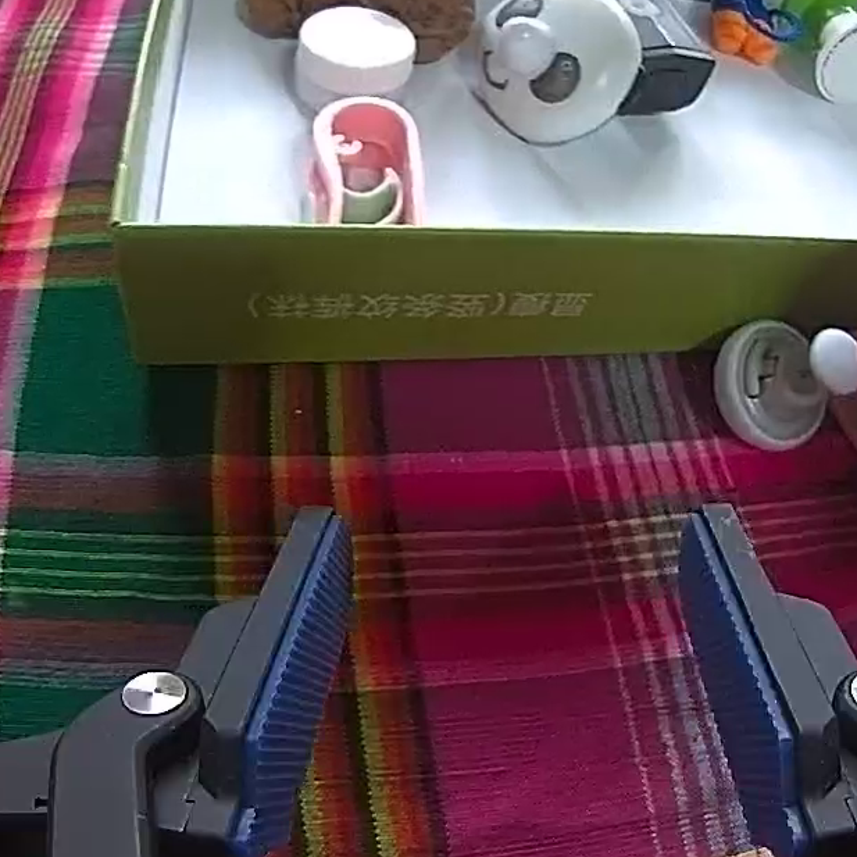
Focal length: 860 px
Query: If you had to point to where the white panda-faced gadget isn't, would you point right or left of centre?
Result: left
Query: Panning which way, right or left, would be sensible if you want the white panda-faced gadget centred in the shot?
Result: right
